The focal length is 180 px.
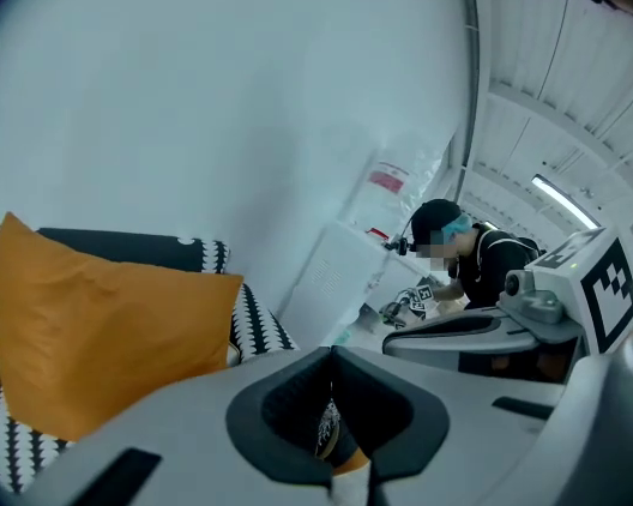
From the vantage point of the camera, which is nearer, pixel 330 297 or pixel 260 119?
pixel 260 119

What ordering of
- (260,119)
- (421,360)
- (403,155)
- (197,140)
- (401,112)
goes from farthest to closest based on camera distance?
(401,112) → (403,155) → (260,119) → (197,140) → (421,360)

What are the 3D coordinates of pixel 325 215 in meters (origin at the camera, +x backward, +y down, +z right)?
(-0.882, -0.187, 0.043)

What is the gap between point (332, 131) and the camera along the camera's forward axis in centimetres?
62.8

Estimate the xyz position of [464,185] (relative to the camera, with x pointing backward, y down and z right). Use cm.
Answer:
(-368.3, -180.3, 377.0)

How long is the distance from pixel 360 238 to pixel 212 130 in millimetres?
653

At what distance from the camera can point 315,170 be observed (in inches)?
27.17

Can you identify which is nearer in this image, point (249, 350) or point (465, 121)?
point (249, 350)

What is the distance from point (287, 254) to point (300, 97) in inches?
24.62

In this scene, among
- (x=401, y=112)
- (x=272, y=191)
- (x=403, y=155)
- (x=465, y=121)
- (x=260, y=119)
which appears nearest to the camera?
(x=260, y=119)

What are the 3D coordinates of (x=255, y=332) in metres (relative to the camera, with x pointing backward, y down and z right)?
(-0.434, 0.204, -0.158)

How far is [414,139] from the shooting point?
2.252 feet

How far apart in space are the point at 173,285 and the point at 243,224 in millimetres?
353

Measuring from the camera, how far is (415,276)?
1689mm

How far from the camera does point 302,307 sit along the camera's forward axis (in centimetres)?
97.0

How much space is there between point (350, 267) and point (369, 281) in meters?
0.108

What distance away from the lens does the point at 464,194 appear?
429.5cm

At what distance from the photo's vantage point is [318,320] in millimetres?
906

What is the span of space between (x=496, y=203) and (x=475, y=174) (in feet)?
4.845

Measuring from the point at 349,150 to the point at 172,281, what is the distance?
797mm

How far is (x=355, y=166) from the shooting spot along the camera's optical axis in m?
0.830

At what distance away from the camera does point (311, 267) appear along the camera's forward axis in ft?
3.071

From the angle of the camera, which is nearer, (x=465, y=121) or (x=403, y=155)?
(x=403, y=155)
